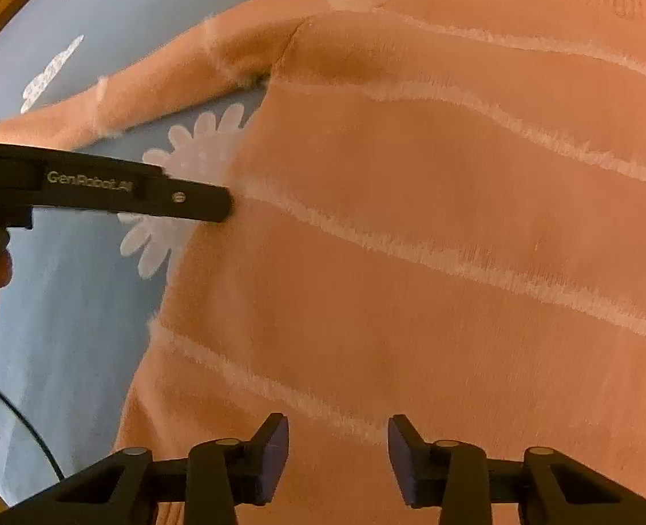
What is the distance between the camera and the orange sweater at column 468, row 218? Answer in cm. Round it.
Approx. 21 centimetres.
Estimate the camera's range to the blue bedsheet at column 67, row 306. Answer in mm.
Approx. 260 millimetres.
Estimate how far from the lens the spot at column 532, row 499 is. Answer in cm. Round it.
Approx. 7 centimetres.
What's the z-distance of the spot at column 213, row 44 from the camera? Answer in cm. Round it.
Approx. 29 centimetres.
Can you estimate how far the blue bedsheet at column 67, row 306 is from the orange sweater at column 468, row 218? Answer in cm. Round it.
Approx. 26 centimetres.
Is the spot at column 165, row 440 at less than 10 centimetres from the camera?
No.
